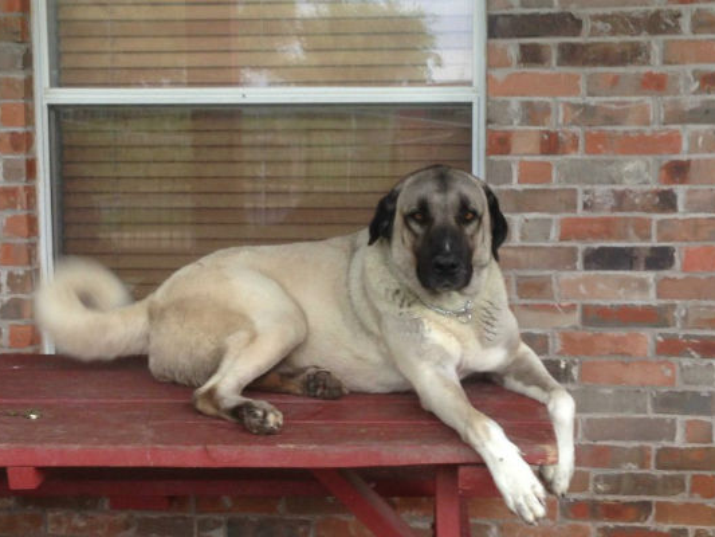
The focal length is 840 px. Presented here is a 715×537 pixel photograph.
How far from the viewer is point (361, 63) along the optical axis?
11.4 feet

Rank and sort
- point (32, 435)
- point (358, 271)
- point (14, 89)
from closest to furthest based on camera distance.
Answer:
1. point (32, 435)
2. point (358, 271)
3. point (14, 89)

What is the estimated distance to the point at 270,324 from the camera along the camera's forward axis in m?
2.68

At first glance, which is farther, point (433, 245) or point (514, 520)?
point (514, 520)

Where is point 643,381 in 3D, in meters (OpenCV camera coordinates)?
(1.09, 0.43, 3.19)

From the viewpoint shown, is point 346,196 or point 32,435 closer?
point 32,435

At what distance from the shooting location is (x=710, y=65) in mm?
3049

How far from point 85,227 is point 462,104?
5.47 feet

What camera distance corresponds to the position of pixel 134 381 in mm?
2872

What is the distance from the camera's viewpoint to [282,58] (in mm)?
3502

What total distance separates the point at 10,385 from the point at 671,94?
253cm

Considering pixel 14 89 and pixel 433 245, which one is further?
pixel 14 89

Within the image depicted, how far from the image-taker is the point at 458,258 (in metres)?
2.49

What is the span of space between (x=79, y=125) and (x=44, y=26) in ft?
1.36

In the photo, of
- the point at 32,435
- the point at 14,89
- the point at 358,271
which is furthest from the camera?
the point at 14,89

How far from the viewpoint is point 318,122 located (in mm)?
3523

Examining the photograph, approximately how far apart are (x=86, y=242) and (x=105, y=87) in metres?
0.65

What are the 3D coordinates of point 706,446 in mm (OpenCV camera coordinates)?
(1323, 674, 3174)

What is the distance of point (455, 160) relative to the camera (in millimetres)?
3442

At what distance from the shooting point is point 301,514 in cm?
345

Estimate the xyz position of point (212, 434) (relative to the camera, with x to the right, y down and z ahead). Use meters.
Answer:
(-0.38, 0.44, 2.23)

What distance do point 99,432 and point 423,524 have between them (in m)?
1.62

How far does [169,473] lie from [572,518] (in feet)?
5.11
